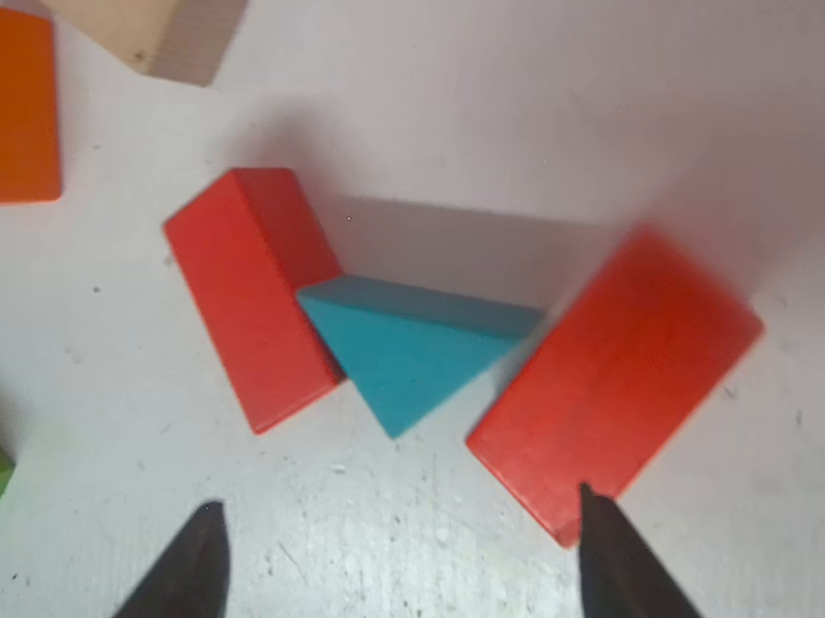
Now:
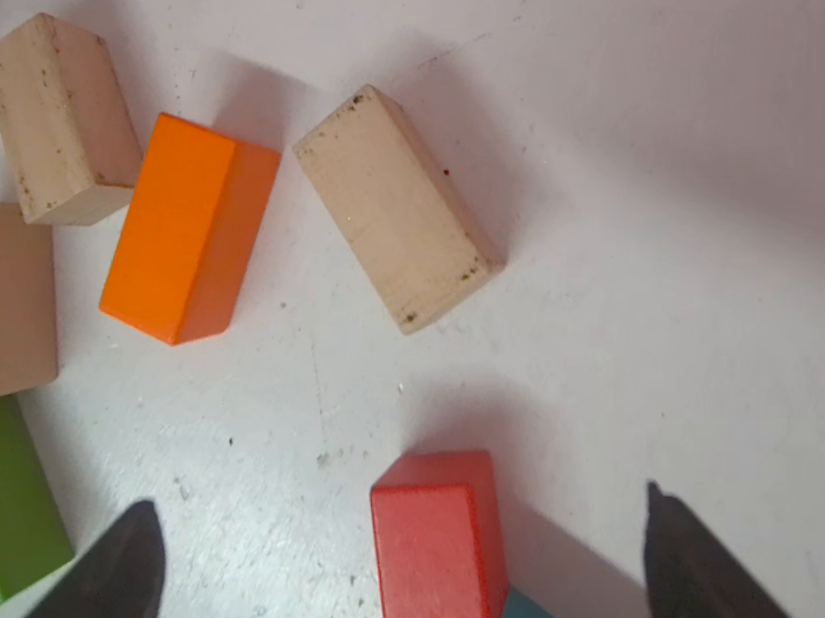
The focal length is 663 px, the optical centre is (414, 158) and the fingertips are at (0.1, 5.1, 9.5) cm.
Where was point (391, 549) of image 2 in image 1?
[197, 275]
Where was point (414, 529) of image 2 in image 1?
[209, 248]
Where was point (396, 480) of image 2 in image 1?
[181, 211]
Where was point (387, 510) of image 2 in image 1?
[181, 239]
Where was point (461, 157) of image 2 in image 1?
out of view
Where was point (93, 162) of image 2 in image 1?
out of view
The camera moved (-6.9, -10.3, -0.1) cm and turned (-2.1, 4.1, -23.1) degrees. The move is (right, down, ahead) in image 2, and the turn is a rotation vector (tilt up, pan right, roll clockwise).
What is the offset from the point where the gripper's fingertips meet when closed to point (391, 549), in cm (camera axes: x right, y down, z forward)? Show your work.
Same point in image 1: (197, 275)
Lens distortion: small
With the camera's turn undone = (197, 275) rotated by (2.1, -4.1, 23.1) degrees = (120, 147)
Disparity in y = 147 - 549 = -402 px
Pixels from centre = 147 - 158 = -11 px
Depth = (focal length * move down - pixels from centre * move ahead) / disparity = (663 * (-10.3) - (-11) * (-0.1)) / (-402) = (-6828.9 - 1.1) / (-402) = -6830 / (-402) = 17.0 cm
Right of the camera ~ -0.6 cm
Down from the camera ~ 9.4 cm
From the fingertips = (right, down, depth) - fingertips = (-0.6, 9.4, 17.0) - (0.1, 5.1, 9.5) = (-0.7, 4.3, 7.5) cm
Between the fingers? no
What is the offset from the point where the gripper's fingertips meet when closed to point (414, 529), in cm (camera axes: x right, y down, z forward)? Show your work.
Same point in image 1: (209, 248)
Lens distortion: small
With the camera's turn undone = (209, 248) rotated by (2.1, -4.1, 23.1) degrees = (143, 127)
Disparity in y = 127 - 529 = -402 px
Pixels from centre = 127 - 158 = -31 px
Depth = (focal length * move down - pixels from centre * move ahead) / disparity = (663 * (-10.3) - (-31) * (-0.1)) / (-402) = (-6828.9 - 3.1) / (-402) = -6832 / (-402) = 17.0 cm
Right of the camera ~ 0.0 cm
Down from the camera ~ 8.9 cm
From the fingertips = (right, down, depth) - fingertips = (0.0, 8.9, 17.0) - (0.1, 5.1, 9.5) = (-0.1, 3.8, 7.5) cm
Between the fingers? no
